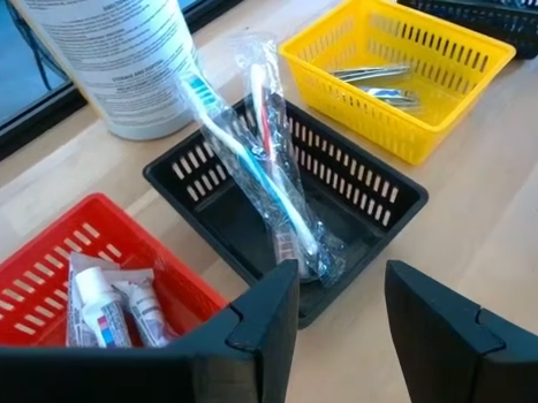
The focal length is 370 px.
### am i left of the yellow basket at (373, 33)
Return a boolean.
True

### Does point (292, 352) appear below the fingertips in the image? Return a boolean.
True

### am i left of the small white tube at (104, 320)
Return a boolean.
False

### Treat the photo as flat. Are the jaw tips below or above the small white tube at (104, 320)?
Above

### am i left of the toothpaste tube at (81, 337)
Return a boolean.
False

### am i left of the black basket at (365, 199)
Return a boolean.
True

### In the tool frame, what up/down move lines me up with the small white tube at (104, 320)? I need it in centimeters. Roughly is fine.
Down 7 cm

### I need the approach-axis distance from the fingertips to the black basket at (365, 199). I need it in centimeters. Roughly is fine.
15 cm

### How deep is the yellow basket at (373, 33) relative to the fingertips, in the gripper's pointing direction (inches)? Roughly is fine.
12 in

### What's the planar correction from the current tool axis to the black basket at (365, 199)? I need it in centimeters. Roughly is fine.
Right 3 cm, down 3 cm

